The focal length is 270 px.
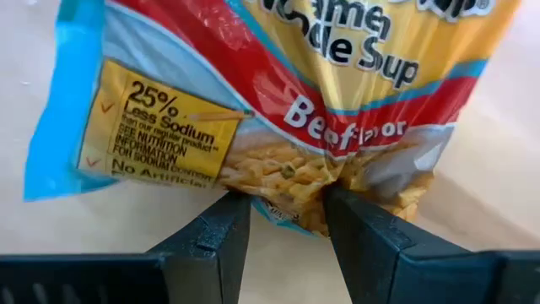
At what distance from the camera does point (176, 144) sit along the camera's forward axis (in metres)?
0.081

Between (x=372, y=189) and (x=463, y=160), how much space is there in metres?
0.051

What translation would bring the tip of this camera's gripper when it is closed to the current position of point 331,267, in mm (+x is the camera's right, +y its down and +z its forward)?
(16, 30, 6)

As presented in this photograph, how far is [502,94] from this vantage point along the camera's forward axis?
115 millimetres

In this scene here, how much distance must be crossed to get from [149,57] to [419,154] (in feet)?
0.288

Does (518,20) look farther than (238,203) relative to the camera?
Yes

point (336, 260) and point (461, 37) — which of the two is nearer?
point (461, 37)

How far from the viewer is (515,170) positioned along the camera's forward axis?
0.116 m

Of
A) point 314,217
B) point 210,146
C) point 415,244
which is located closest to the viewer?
point 415,244

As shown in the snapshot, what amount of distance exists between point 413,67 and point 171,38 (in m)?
0.068

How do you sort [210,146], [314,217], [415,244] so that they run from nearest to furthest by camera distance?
[415,244] < [210,146] < [314,217]

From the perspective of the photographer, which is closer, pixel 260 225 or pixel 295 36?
pixel 295 36

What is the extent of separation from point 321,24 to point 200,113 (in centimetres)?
4.1

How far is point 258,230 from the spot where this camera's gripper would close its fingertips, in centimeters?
2.1

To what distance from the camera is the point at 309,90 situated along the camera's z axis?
7.9cm

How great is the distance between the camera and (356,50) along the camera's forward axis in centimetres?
7.4

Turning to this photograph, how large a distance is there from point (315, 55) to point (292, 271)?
87mm

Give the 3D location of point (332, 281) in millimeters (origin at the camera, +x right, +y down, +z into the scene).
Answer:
(27, 55, 115)

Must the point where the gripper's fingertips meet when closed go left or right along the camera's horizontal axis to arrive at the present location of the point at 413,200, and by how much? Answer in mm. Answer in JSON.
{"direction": "right", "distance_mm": 41}

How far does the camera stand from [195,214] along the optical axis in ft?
0.374

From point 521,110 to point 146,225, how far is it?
6.55 inches

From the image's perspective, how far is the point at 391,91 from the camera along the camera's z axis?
81mm

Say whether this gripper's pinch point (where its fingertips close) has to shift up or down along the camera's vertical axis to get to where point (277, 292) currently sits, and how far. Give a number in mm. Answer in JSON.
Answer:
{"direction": "down", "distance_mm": 41}

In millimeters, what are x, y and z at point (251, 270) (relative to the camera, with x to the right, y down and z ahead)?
(-8, 50, 115)

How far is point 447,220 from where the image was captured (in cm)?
11.6

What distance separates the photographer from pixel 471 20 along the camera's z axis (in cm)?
7.6

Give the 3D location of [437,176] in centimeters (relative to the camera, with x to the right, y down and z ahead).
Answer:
(7.2, 1.0, 11.5)
